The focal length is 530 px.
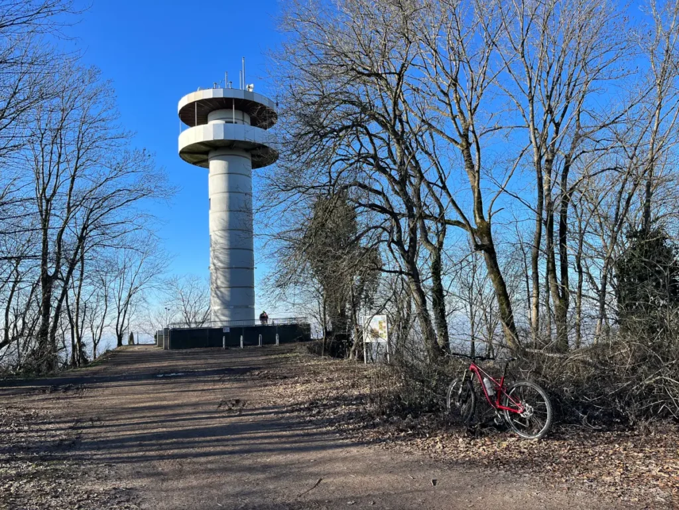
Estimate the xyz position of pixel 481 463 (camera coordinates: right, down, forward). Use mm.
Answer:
(1583, 2324, 5922)

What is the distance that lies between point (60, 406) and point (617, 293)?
11.2 meters

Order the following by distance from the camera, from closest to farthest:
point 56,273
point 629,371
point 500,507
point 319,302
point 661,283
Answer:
1. point 500,507
2. point 629,371
3. point 661,283
4. point 56,273
5. point 319,302

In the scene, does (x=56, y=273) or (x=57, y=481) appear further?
(x=56, y=273)

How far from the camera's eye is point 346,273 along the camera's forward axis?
1284 centimetres

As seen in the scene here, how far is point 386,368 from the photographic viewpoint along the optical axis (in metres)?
9.05

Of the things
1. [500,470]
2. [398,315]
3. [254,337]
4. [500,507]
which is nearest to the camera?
[500,507]

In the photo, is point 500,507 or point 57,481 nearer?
point 500,507

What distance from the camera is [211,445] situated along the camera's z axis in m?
7.27

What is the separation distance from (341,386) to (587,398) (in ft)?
19.1

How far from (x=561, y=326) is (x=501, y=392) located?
2.35 meters

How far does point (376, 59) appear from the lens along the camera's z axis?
42.5 ft

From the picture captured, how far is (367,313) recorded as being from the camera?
46.9 ft

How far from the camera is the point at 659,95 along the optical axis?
11109 millimetres

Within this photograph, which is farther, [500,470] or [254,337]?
[254,337]

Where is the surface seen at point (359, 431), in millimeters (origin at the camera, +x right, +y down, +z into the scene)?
(287, 2584, 7773)

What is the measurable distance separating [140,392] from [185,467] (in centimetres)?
728

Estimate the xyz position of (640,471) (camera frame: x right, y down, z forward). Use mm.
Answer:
(3091, 2219, 5445)

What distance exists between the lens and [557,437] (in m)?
6.71

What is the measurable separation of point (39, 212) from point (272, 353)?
50.5 ft

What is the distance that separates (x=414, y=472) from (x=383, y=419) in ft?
8.17

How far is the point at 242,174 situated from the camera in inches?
1394

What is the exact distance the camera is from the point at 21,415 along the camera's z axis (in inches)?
395
